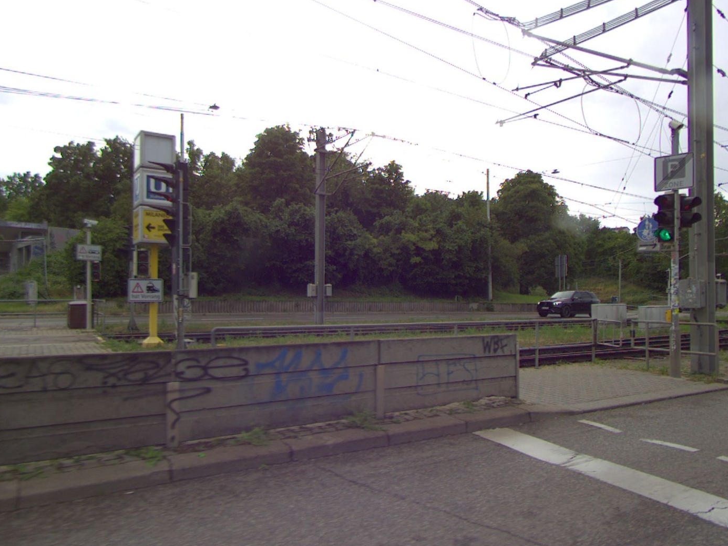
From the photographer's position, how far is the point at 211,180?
45499 mm

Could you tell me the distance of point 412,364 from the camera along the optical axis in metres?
5.65

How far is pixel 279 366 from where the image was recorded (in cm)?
475

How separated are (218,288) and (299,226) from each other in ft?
19.6

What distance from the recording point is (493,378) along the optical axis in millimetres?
6379

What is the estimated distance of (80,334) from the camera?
13306mm

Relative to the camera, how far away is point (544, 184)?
6268cm

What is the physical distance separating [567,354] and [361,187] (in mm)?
40810

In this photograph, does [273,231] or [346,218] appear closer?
[273,231]

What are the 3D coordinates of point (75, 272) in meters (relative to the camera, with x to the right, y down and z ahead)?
(-14.91, -0.04, 25.99)

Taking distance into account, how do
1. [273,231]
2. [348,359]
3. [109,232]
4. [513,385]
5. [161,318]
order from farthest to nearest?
[273,231]
[109,232]
[161,318]
[513,385]
[348,359]

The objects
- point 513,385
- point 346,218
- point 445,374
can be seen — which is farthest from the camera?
point 346,218

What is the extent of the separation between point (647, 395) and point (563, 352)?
486 cm

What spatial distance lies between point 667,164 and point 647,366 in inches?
138

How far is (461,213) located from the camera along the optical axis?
42.6 metres

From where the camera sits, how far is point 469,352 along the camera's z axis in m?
6.12

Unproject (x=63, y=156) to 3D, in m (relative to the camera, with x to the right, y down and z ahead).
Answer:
(-28.41, -10.58, 47.73)

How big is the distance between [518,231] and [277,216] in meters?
33.1

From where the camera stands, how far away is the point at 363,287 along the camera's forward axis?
117 ft

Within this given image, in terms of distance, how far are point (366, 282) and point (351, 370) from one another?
32280 millimetres

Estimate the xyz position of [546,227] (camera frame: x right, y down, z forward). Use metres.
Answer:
(18.62, -4.42, 54.23)

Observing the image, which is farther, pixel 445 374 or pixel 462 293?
pixel 462 293

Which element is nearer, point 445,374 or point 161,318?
point 445,374
